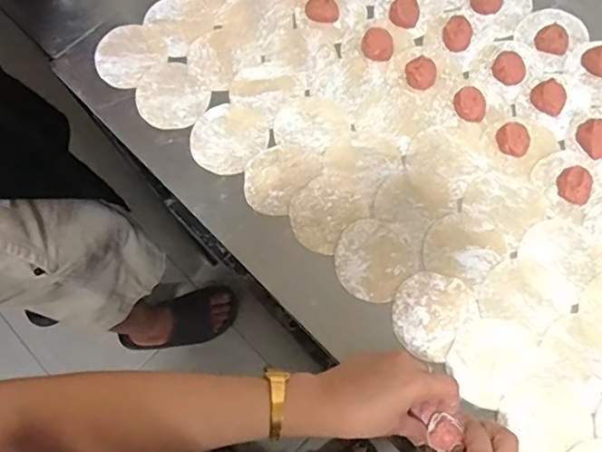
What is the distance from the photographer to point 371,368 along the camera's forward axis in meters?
0.440

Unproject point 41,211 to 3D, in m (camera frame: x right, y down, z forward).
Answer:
(-0.327, -0.019, 0.678)

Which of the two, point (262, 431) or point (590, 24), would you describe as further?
point (590, 24)

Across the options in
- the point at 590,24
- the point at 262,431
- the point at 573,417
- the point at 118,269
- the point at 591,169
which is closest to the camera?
the point at 262,431

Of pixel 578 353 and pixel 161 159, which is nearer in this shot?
pixel 578 353

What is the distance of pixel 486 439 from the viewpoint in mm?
417

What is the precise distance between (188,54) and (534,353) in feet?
1.572

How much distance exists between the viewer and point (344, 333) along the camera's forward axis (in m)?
0.516

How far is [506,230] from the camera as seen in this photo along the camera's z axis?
537 millimetres

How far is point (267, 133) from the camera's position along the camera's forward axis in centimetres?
58.2

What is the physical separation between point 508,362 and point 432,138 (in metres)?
0.238

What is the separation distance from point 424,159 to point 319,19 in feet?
0.685

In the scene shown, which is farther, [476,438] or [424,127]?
[424,127]

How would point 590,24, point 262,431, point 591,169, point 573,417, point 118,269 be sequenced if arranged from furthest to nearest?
point 118,269
point 590,24
point 591,169
point 573,417
point 262,431

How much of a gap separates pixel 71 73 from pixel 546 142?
0.529m

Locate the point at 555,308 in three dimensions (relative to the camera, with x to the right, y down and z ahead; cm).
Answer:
(24.1, 7.8, 51.0)

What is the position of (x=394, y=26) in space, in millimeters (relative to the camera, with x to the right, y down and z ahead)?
(107, -228, 616)

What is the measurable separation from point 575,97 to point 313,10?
305 millimetres

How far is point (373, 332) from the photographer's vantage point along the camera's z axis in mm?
514

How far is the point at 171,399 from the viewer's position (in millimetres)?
367

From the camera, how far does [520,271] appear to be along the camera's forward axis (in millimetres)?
523

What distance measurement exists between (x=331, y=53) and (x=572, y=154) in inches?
11.07

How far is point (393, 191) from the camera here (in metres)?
0.557
